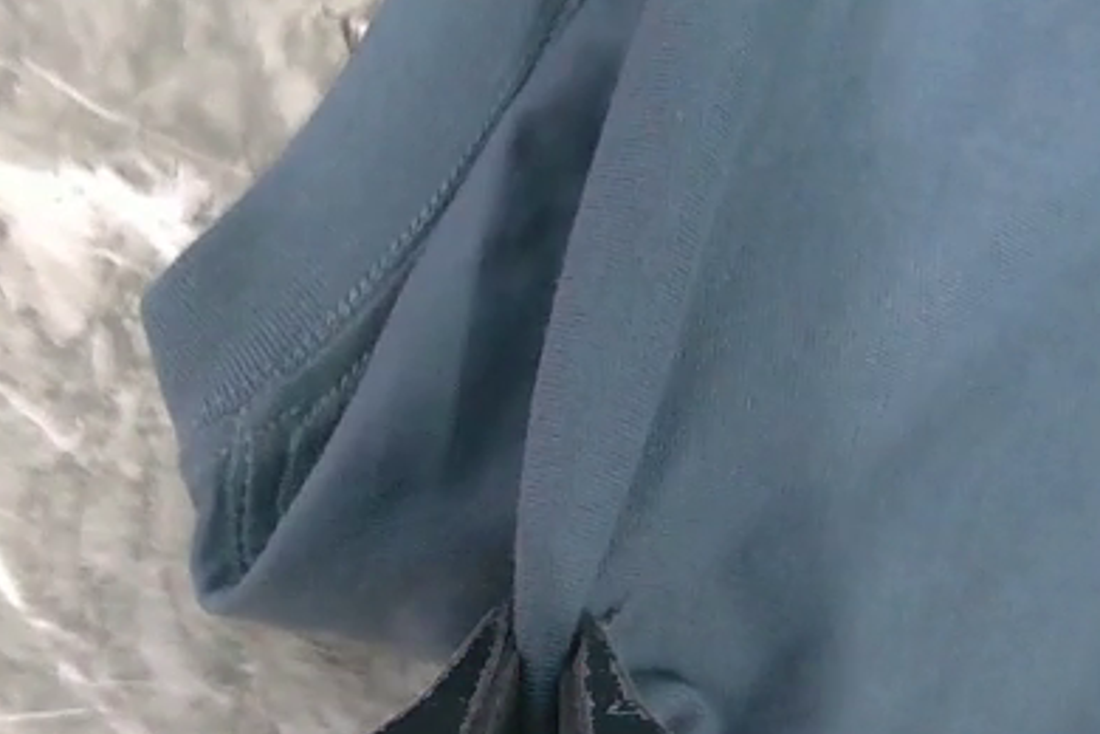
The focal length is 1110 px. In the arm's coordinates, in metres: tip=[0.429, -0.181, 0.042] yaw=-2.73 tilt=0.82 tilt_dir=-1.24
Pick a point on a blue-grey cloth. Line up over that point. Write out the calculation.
Blue-grey cloth: at (906, 272)
Where the gripper would land: (541, 614)
Offset right in the image ≈ 0.054 m
Offset up in the image ≈ 0.053 m
Image right, in the arm's axes = (cos(yaw), sin(yaw)) = (cos(-2.73), sin(-2.73)) = (-0.916, -0.400)
Image up, in the arm's axes = (-sin(yaw), cos(yaw)) = (0.400, -0.916)
Move = offset right * image right + offset up * image up = 0.054 * (-0.916, -0.400) + 0.053 * (0.400, -0.916) = (-0.028, -0.070) m
New position = tip + move = (0.429, -0.181) + (-0.028, -0.070) = (0.401, -0.251) m
Length of the move = sqrt((-0.028)^2 + (-0.070)^2) = 0.075 m
Already lined up (within 0.02 m)? 0.075 >= 0.02, so no
